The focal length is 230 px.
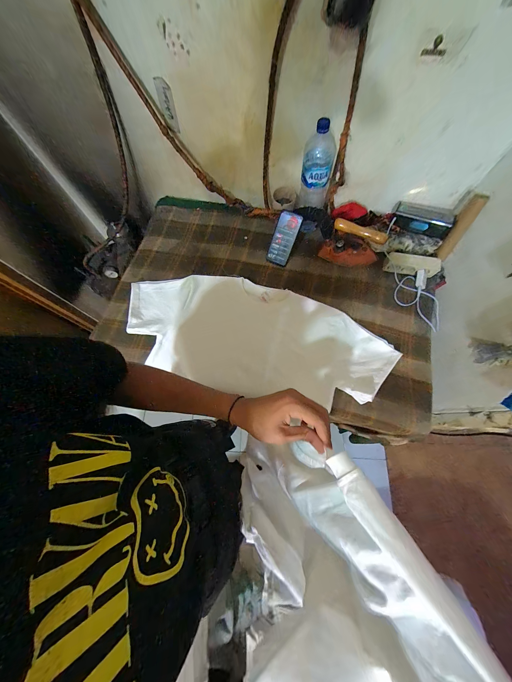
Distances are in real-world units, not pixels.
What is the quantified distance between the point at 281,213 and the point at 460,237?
0.56 m

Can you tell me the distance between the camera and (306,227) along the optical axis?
0.75 meters

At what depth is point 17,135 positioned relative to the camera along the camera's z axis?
87.4 centimetres

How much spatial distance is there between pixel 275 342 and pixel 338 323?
0.20 metres

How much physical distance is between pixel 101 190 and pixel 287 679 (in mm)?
1519

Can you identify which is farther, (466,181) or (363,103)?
(466,181)

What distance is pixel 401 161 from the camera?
0.64m

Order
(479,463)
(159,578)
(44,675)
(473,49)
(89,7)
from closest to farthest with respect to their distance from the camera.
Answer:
1. (44,675)
2. (159,578)
3. (473,49)
4. (89,7)
5. (479,463)

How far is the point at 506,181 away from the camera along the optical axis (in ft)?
1.92

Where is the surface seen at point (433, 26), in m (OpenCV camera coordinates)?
(0.334, -0.594, 0.425)

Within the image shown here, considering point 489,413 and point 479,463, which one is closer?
point 489,413

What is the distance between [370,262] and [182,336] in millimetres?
673

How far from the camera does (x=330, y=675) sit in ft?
0.55

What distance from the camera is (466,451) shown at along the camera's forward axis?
138.8 cm

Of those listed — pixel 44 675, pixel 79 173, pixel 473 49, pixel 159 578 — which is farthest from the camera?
pixel 79 173

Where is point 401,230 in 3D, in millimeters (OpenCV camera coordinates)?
(474, -358, 733)

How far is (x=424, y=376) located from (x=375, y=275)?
0.35 meters

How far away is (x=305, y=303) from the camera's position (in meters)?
0.70

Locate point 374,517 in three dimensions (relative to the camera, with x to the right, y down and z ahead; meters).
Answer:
(0.105, 0.155, 0.198)

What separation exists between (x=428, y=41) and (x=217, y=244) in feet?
2.19

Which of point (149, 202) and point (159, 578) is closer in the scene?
point (159, 578)

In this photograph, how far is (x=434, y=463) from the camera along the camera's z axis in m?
1.40

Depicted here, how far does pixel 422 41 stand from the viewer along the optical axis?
0.44 meters
